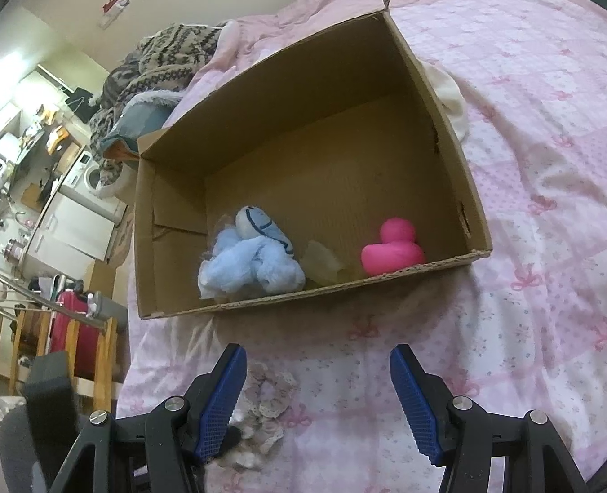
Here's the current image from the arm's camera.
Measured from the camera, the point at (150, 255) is 257 mm away.
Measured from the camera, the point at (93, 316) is 1255 mm away.
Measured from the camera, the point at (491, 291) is 154 mm away.
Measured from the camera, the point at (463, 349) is 144 mm away.
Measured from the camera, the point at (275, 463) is 172 mm away.
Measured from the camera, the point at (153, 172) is 279 mm away.
